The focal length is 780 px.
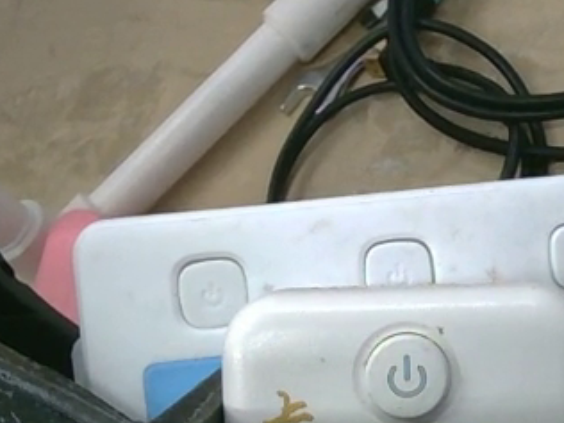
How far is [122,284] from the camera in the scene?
0.183 metres

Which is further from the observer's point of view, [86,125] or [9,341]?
[86,125]

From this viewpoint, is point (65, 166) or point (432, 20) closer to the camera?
point (432, 20)

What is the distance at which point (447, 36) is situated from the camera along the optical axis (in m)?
0.348

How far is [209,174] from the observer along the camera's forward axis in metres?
0.412

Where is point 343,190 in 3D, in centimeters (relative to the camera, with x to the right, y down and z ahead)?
(3.0, -1.0, 36.2)

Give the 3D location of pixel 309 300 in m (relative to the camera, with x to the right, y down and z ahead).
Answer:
(0.004, 0.013, 0.117)

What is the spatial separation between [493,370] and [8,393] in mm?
100

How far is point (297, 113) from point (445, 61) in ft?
0.266

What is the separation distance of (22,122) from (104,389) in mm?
381

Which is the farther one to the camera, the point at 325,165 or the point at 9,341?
the point at 325,165

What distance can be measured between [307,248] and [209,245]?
22 mm

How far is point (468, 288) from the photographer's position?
0.372 ft

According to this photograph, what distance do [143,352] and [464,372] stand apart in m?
0.091

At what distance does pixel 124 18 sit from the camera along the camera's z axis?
1.746 ft

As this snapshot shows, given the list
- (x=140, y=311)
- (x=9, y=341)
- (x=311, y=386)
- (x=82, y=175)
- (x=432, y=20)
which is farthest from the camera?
(x=82, y=175)

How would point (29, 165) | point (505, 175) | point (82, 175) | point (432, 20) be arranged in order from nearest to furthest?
1. point (505, 175)
2. point (432, 20)
3. point (82, 175)
4. point (29, 165)

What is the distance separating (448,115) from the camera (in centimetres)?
34.2

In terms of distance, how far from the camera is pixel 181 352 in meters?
0.178

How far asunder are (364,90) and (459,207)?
0.217 metres

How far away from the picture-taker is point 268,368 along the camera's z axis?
113 millimetres

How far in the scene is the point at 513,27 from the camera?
1.175ft

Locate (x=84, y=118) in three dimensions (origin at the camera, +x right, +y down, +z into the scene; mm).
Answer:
(-114, -55, 495)
